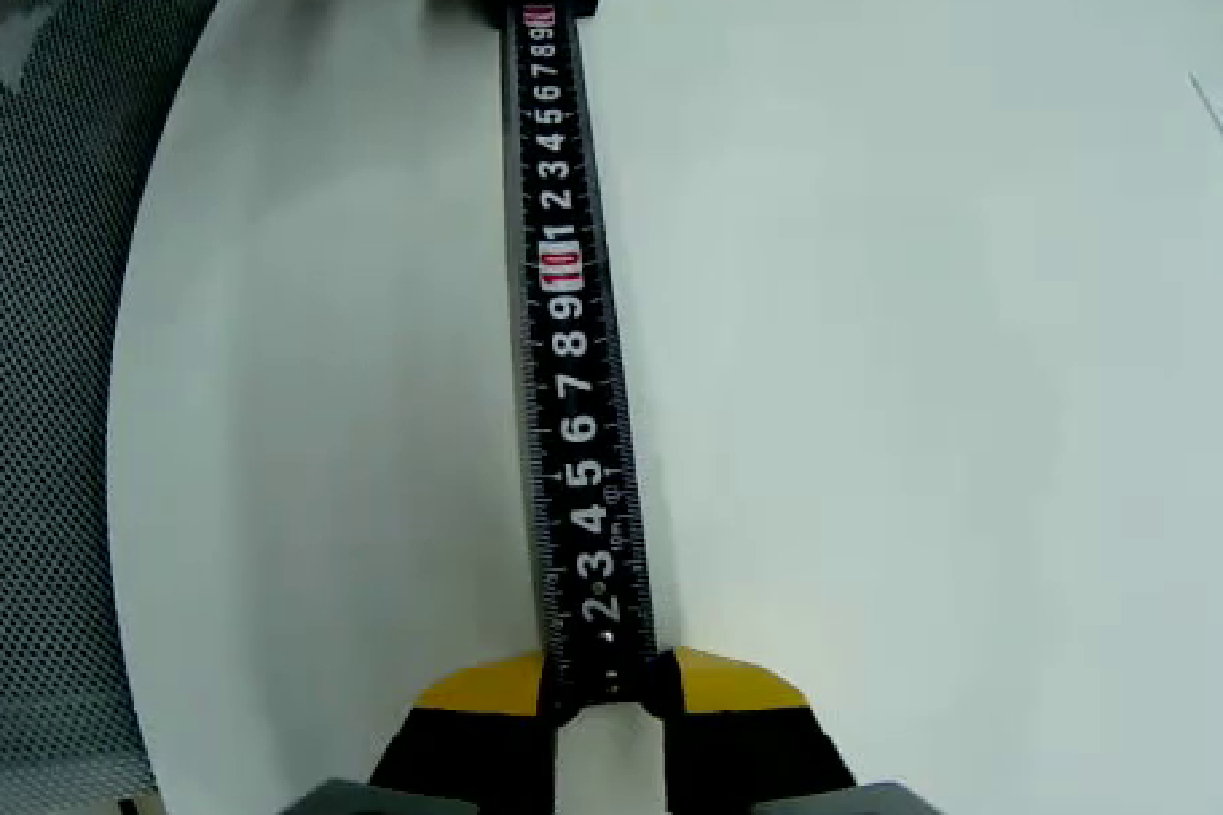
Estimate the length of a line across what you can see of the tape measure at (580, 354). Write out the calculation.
Actual size ≈ 2.2 cm
Edge pixels: (520, 362), (618, 350)
Size in the image = √((618 − 520)² + (362 − 350)²) = 99 px
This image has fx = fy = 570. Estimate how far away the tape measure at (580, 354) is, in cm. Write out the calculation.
Depth = focal length × actual size ÷ size in the image = 570 × 2.2 ÷ 99 = 12.7 cm
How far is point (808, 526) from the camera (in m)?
0.131
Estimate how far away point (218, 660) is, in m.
0.126
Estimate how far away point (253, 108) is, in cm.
17.0
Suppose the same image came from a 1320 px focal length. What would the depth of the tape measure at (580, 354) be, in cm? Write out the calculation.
Depth = focal length × actual size ÷ size in the image = 1320 × 2.2 ÷ 99 = 29.3 cm
